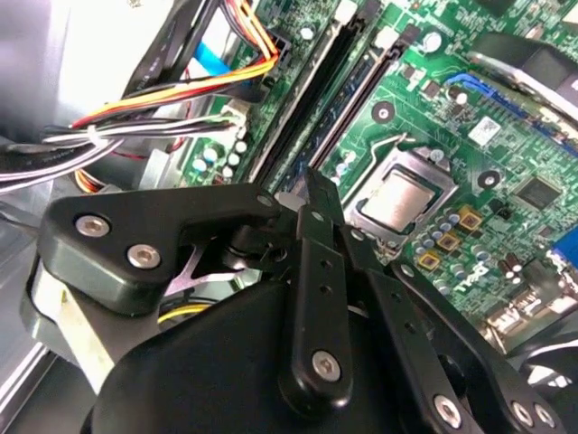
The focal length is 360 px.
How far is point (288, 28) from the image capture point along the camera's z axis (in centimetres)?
16.8

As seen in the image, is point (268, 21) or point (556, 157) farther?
point (556, 157)

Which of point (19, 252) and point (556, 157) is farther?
point (556, 157)

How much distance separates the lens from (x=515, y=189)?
0.674ft

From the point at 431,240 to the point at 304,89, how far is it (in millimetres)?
123

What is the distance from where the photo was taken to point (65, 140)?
0.479 ft

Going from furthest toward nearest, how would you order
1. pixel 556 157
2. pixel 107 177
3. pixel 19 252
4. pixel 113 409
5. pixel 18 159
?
pixel 107 177, pixel 556 157, pixel 19 252, pixel 18 159, pixel 113 409

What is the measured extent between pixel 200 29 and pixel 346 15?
0.060m

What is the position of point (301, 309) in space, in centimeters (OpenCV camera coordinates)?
(0.3, 2.0, 7.5)

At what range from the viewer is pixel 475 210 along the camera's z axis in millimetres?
213

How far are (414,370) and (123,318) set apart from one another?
0.061 m

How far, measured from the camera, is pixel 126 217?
3.22 inches

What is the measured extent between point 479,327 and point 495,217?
9.7 cm

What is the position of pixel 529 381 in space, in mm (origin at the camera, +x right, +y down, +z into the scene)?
(138, 95, 201)

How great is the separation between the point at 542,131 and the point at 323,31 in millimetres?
127

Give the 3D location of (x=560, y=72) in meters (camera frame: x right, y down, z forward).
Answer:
(0.083, -0.043, 0.108)

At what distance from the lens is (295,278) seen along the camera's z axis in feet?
0.287

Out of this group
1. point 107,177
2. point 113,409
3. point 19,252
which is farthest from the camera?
point 107,177

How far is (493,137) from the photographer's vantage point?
19.0cm

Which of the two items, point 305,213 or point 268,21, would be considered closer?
point 305,213

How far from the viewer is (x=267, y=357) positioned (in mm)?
69

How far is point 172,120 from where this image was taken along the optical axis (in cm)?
15.1

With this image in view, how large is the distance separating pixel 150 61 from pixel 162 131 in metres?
0.030
